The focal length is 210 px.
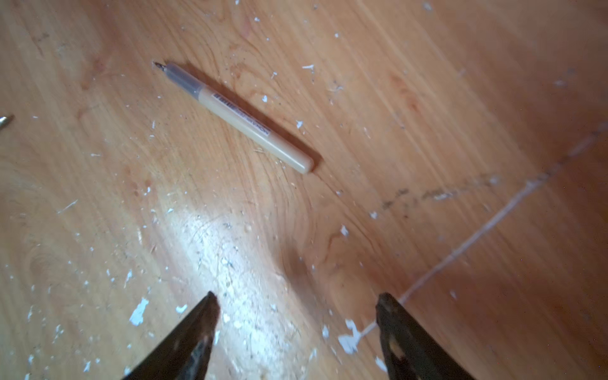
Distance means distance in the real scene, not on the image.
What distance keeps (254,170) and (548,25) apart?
170mm

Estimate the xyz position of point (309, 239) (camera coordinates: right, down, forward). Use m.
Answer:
(0.007, 0.031, 0.126)

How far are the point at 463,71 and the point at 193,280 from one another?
0.197m

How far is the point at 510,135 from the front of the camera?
0.356ft

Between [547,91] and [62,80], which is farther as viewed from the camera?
[62,80]

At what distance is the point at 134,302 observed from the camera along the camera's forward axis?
148 millimetres

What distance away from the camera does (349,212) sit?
0.122 meters

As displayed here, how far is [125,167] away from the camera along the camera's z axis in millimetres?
152

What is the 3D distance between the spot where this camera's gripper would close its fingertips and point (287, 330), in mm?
46

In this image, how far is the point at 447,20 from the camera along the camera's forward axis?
115mm

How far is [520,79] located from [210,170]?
0.178m

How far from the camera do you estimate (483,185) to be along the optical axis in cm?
11.0

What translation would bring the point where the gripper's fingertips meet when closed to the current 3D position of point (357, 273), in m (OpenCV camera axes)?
(0.035, -0.003, 0.026)

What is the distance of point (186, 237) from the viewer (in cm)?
14.1

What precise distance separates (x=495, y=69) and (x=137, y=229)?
23.5 cm

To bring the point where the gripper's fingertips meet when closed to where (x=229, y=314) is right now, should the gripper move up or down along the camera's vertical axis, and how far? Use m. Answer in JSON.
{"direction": "down", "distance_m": 0.027}

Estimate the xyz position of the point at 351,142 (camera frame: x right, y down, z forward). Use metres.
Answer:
(0.032, -0.022, 0.123)

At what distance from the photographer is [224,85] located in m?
0.139

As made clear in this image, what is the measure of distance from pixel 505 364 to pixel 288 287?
0.378 ft

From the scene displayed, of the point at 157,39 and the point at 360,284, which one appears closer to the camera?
the point at 360,284

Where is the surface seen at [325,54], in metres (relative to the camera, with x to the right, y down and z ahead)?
(0.017, -0.073, 0.127)

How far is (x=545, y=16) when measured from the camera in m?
0.107

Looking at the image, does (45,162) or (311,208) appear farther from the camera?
(45,162)

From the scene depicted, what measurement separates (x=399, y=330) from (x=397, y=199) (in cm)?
6.2

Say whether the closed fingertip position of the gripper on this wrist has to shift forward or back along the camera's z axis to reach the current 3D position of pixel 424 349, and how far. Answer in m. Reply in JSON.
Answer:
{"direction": "back", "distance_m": 0.031}
